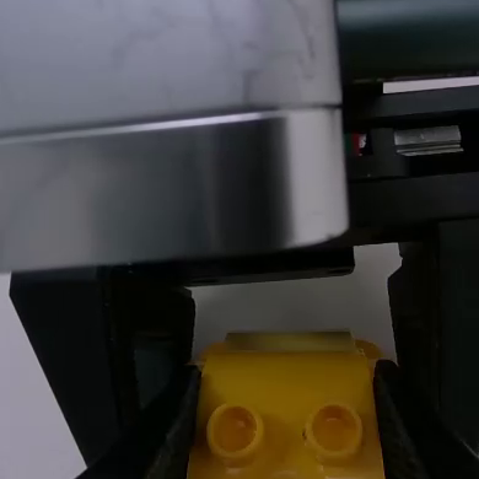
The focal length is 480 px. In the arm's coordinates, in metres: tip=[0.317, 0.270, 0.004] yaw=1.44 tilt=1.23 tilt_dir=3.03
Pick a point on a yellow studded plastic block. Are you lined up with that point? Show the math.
Yellow studded plastic block: pixel (286, 436)
Where the gripper would land if lowered straight down: (290, 392)
Gap right in the image ≈ -0.001 m
Gap up in the image ≈ -0.009 m
Image right, in the arm's axes = (cos(yaw), sin(yaw)) = (cos(1.44), sin(1.44)) = (0.130, 0.991)
Image up, in the arm's axes = (-sin(yaw), cos(yaw)) = (-0.991, 0.130)
Move = gap right · image right + gap up · image up = -0.001 · (0.130, 0.991) + (-0.009) · (-0.991, 0.130) = (0.009, -0.002) m
New position = tip + move = (0.317, 0.270) + (0.009, -0.002) = (0.326, 0.268) m
Distance to move = √(0.009² + (-0.002)²) = 0.009 m
Lined up (within 0.02 m)? 0.009 < 0.02, so yes
